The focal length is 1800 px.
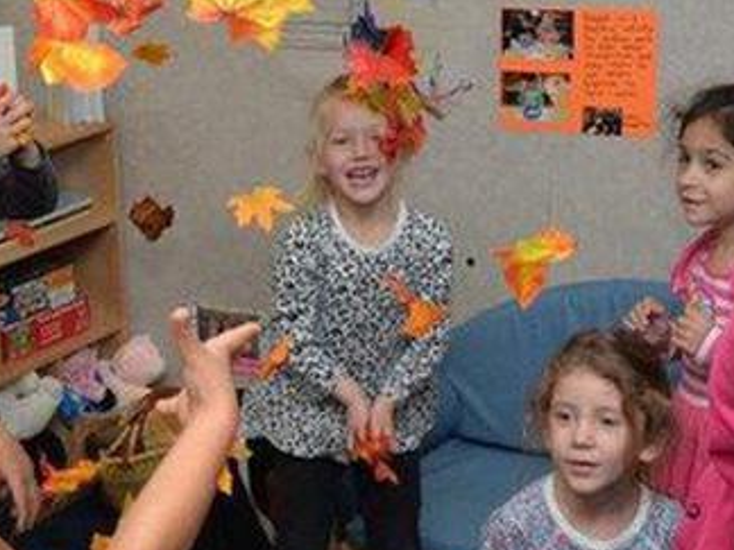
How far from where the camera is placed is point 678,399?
3.14m

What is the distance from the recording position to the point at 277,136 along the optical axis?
4.31 m

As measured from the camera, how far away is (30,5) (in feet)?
14.7

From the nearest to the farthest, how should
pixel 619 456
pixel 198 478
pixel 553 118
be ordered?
pixel 198 478 < pixel 619 456 < pixel 553 118

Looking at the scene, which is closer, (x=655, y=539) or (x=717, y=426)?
(x=717, y=426)

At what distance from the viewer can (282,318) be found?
350cm

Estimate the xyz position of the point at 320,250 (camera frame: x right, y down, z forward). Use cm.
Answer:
(-9, -5, 350)

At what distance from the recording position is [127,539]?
153cm

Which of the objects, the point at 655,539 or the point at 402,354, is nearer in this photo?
the point at 655,539

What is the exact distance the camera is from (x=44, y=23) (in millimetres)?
2769

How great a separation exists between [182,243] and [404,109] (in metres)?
1.17

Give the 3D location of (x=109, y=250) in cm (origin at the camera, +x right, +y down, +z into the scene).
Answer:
(-66, -7, 458)

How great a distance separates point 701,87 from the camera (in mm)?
3813

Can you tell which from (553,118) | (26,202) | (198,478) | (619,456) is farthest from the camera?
(553,118)

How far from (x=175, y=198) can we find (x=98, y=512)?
2.67 feet

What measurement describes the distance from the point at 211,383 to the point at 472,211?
2.55 meters

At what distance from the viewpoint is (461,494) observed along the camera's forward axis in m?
3.68

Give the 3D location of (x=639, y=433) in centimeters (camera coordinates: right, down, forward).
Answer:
(42, 24, 281)

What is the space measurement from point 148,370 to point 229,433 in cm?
292

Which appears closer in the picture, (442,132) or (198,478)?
(198,478)

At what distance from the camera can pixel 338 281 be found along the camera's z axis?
137 inches

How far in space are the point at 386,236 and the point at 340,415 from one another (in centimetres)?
36

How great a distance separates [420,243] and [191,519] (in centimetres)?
199
